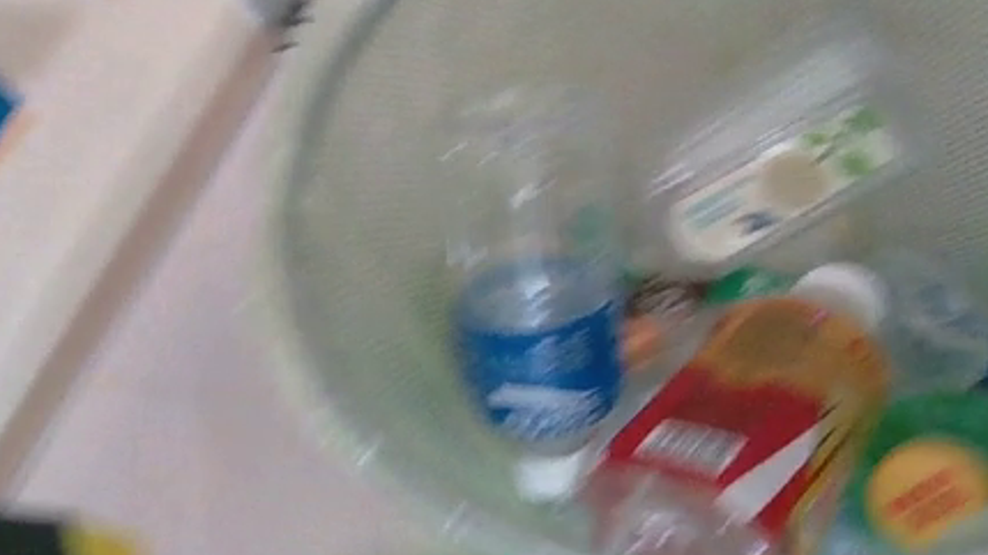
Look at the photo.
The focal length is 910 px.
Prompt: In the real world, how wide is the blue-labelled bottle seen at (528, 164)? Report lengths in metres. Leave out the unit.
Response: 0.061

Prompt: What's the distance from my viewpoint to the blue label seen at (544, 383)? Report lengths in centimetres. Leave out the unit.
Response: 33.0

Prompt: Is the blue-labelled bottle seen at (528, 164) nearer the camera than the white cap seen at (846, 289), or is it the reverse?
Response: white cap

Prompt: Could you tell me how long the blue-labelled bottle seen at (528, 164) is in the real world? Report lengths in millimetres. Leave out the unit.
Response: 162

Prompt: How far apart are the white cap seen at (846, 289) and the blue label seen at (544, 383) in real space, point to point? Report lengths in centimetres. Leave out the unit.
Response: 10.5

